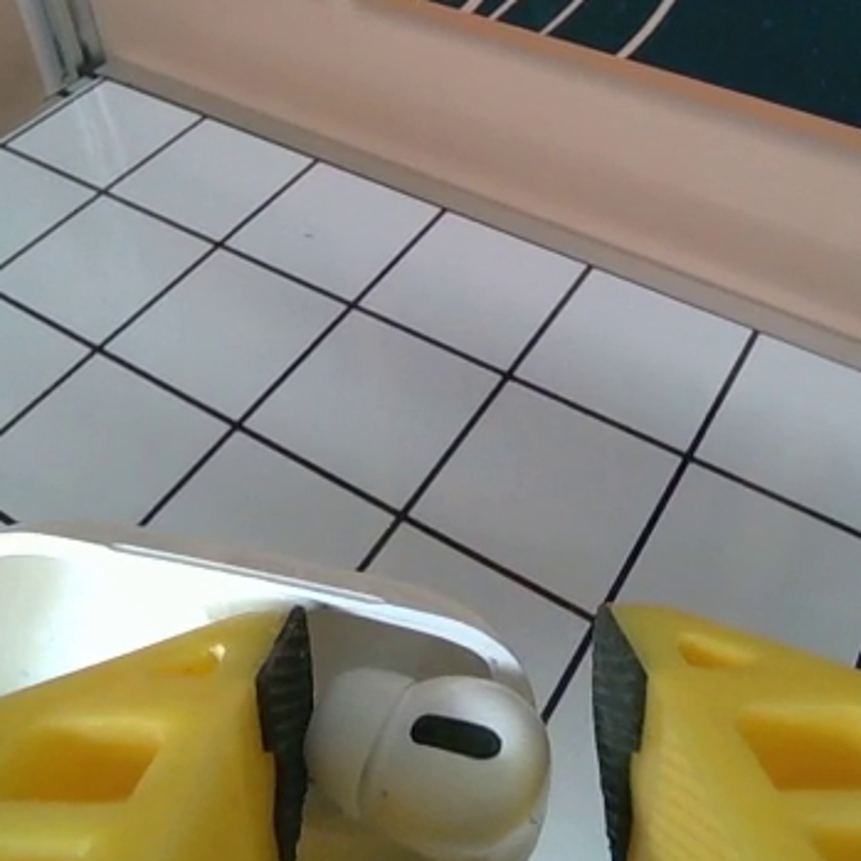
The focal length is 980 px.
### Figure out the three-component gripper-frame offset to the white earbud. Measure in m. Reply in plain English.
Move the gripper 0.001 m left, 0.002 m down and 0.010 m back.

